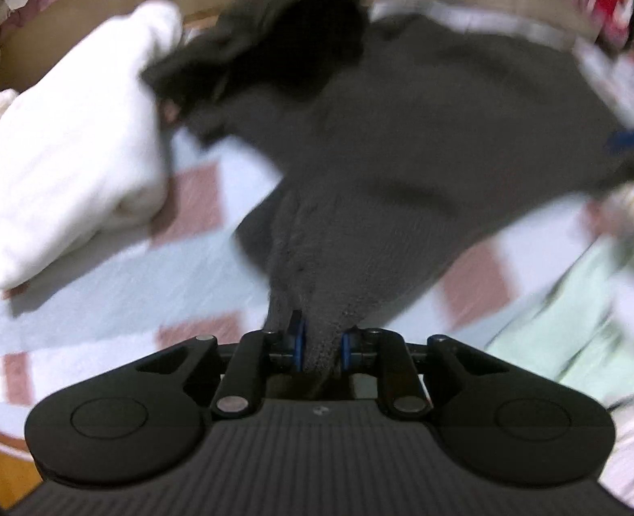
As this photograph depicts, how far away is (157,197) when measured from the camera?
0.212 m

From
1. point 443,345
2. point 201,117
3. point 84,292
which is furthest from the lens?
point 201,117

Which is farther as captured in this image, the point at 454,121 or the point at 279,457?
the point at 454,121

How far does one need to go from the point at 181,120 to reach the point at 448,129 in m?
0.259

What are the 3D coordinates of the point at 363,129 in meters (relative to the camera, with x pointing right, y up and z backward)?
(0.039, 0.107, -0.231)

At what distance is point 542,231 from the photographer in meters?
0.216

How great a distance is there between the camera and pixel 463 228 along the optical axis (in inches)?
7.91

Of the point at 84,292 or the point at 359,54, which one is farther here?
the point at 359,54

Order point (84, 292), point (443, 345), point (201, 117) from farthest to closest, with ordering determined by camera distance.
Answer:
point (201, 117)
point (84, 292)
point (443, 345)

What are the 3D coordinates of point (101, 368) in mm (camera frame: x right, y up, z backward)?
(-173, -91, -184)

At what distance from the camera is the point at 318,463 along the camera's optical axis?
4.7 centimetres

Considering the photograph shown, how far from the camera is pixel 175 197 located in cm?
23.6

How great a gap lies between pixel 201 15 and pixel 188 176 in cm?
37.5

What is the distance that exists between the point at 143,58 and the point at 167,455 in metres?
0.343

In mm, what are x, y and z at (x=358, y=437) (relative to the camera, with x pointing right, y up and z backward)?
(8, -37, -53)

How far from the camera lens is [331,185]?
20.1 centimetres

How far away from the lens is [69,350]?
7.40 inches

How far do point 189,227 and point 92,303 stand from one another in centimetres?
11.4

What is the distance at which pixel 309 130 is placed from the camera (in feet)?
0.761

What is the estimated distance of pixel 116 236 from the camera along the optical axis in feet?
0.729

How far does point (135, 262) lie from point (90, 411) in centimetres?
19.7

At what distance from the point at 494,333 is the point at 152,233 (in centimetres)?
28.2

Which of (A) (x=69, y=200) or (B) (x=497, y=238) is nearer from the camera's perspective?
(A) (x=69, y=200)
